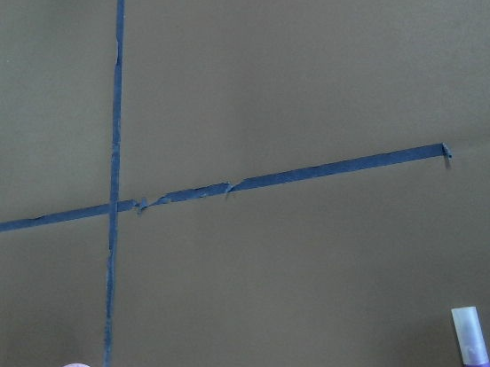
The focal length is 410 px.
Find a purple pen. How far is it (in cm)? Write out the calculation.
Position in the image: (466, 321)
Opposite edges: (462, 355), (485, 350)
Size in the image = sqrt((485 - 462)^2 + (355 - 350)^2) = 24 px
Physical size ≈ 1.5 cm
Distance = focal length * physical size / size in the image = 410 * 1.5 / 24 = 25.6 cm
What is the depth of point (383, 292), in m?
0.307
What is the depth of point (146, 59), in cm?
43.9
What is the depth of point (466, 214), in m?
0.301
